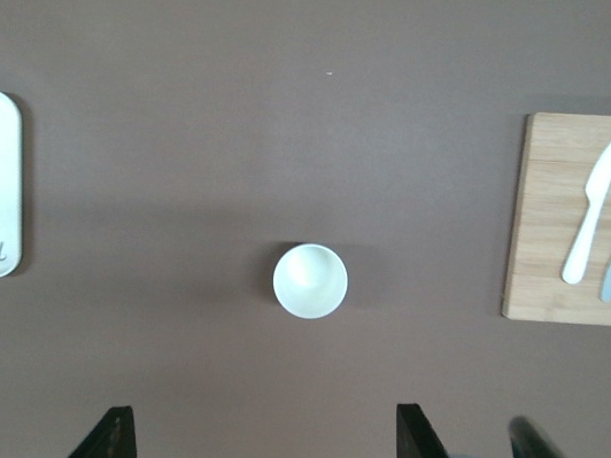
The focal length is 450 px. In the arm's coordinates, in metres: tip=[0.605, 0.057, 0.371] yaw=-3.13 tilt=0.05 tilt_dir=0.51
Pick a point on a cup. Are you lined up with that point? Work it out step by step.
Cup: pixel (310, 276)
Going straight down, the gripper lands at: (294, 266)
Error right in the image: about 0.017 m
Error up in the image: about -0.010 m
Image right, in the arm's axes = (cos(yaw), sin(yaw)) = (cos(-3.13), sin(-3.13)) = (-1.000, -0.012)
Image up, in the arm's axes = (-sin(yaw), cos(yaw)) = (0.012, -1.000)
Move = error right * image right + error up * image up = 0.017 * (-1.000, -0.012) + (-0.010) * (0.012, -1.000) = (-0.017, 0.010) m
Target = tip + move = (0.605, 0.057) + (-0.017, 0.010) = (0.588, 0.067) m
Distance to move = sqrt((-0.017)^2 + 0.010^2) = 0.01972 m
Lined up (within 0.02 m)? 0.01972 < 0.02, so yes
